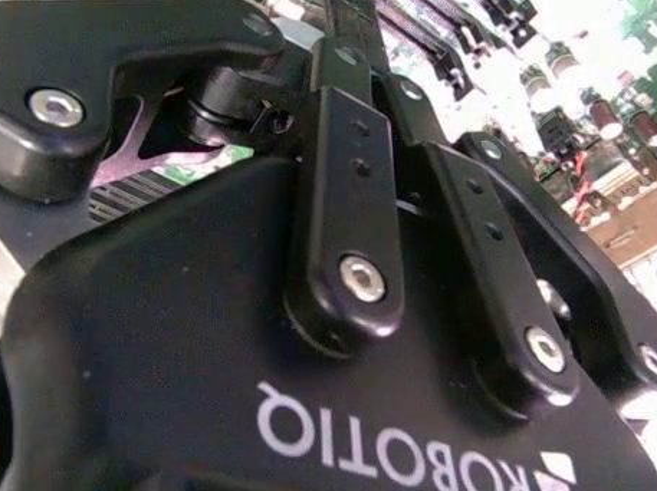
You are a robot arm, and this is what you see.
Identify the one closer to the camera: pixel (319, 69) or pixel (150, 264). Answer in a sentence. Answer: Comparing pixel (319, 69) and pixel (150, 264), the smaller distance from the camera belongs to pixel (150, 264).
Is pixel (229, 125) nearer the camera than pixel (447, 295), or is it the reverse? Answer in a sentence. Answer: When pixel (229, 125) and pixel (447, 295) are compared by distance to the camera, the closer is pixel (447, 295).
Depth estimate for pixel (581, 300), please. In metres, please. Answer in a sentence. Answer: The camera sees pixel (581, 300) at a depth of 0.100 metres.
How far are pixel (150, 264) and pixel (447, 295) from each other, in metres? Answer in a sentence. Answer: distance from pixel (150, 264) to pixel (447, 295) is roughly 0.042 metres
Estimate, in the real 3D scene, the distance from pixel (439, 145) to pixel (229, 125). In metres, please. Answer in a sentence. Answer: A straight line from pixel (439, 145) to pixel (229, 125) would be 0.038 metres long.
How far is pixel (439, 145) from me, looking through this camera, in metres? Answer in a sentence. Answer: In camera coordinates, pixel (439, 145) has a depth of 0.099 metres.
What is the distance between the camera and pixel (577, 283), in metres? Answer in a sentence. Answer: Seen from the camera, pixel (577, 283) lies at a depth of 0.101 metres.
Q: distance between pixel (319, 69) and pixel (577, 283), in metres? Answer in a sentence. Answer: The distance separating pixel (319, 69) and pixel (577, 283) is roughly 0.058 metres.
